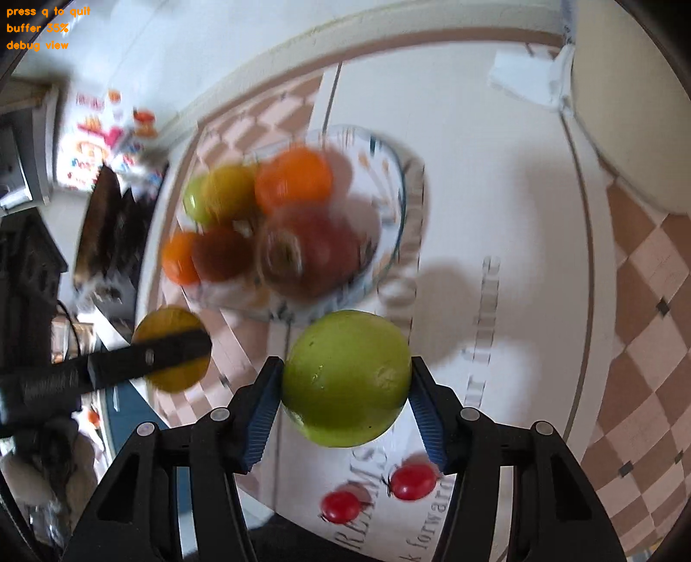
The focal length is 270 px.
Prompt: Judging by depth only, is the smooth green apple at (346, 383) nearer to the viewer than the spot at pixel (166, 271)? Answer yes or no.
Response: Yes

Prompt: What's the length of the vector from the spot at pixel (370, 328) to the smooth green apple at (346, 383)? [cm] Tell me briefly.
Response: Somewhere around 2.6 cm.

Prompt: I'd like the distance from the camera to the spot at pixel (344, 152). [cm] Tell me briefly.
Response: It's 20.1 cm away.

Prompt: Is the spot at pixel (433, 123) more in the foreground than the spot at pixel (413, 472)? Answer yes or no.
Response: No

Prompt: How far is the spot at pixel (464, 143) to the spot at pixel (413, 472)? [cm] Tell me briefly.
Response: About 24.0 cm.

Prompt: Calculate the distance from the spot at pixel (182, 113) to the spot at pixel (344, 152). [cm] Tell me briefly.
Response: Just about 43.9 cm.

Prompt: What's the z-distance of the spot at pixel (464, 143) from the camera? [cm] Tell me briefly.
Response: It's 17.0 cm away.

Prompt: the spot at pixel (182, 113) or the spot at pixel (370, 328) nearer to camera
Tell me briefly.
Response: The spot at pixel (370, 328), I think.

